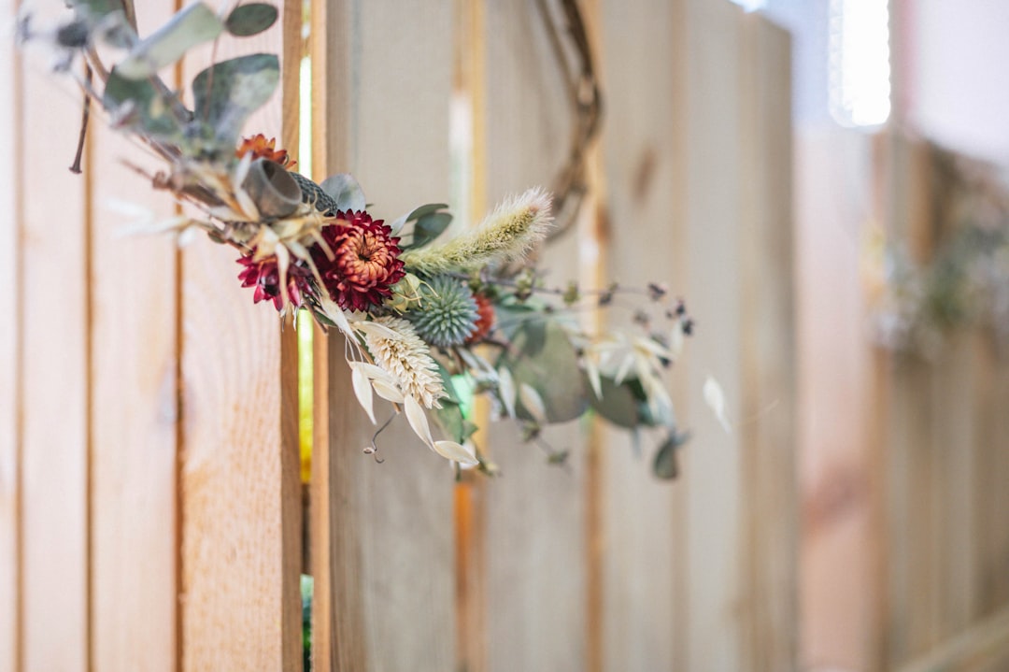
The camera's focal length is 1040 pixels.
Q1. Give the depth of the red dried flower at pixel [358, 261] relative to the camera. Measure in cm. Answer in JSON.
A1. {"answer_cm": 45.3}

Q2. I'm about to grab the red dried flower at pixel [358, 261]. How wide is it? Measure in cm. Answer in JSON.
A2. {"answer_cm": 4.3}

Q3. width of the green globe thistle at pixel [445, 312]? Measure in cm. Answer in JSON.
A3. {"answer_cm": 3.4}

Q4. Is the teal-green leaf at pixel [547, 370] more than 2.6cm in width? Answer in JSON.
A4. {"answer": true}

